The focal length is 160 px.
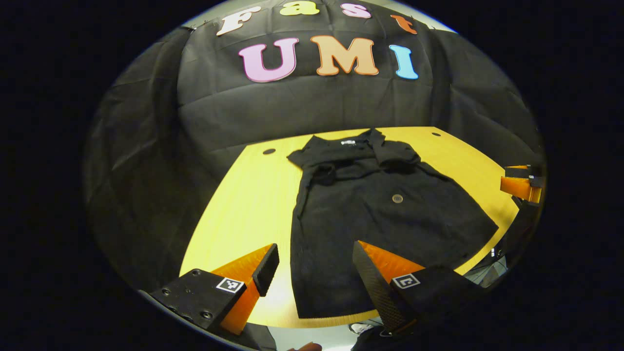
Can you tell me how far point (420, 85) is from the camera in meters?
0.56

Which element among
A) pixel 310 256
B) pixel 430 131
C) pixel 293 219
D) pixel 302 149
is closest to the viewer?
pixel 310 256

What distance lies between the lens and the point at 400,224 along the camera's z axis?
0.21 meters

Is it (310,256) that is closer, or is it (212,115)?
(310,256)

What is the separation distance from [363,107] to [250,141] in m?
0.62

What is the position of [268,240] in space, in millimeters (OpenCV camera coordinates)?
(-72, 120, 234)

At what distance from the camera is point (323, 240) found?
22.2 cm

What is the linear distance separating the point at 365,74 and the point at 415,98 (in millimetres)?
326

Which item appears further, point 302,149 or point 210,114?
point 210,114

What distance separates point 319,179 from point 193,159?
0.81m

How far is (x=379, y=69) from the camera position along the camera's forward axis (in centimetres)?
55.1

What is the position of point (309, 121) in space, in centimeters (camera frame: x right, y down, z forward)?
(-0.9, -31.0, 71.5)

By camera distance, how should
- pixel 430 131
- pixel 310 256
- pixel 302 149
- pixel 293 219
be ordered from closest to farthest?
pixel 310 256
pixel 293 219
pixel 302 149
pixel 430 131

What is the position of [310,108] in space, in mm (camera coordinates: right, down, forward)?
(-6, -375, 676)

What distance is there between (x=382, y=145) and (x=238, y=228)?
0.44 metres

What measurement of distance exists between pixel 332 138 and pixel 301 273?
535 mm

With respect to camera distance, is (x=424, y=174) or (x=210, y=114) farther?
(x=210, y=114)

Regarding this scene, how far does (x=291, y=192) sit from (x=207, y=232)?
21.4 centimetres

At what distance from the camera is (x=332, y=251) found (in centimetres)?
20.2

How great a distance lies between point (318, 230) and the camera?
0.790 ft

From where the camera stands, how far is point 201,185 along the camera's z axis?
73.3 cm

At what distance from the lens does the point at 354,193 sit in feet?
0.98

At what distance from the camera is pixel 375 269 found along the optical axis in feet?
0.26
